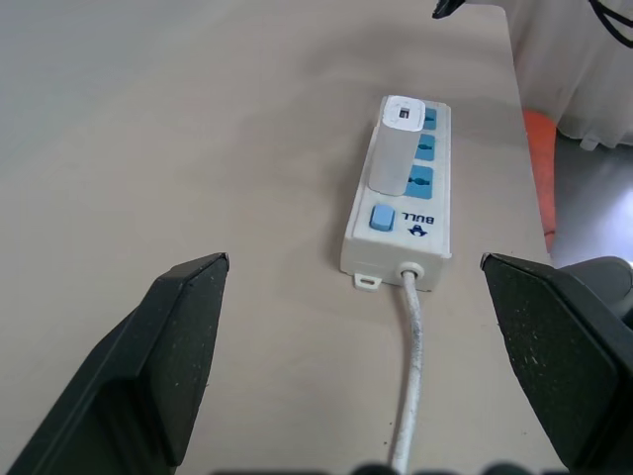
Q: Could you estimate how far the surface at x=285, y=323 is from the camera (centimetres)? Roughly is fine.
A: 21 cm.
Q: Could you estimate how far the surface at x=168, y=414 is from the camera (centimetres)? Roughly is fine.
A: 7 cm.
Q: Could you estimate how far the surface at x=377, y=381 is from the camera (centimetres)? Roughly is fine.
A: 19 cm.
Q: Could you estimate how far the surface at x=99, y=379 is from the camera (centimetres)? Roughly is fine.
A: 6 cm.
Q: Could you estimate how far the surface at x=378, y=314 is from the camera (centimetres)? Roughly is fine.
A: 22 cm.
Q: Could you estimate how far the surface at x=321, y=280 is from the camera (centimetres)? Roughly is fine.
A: 23 cm.
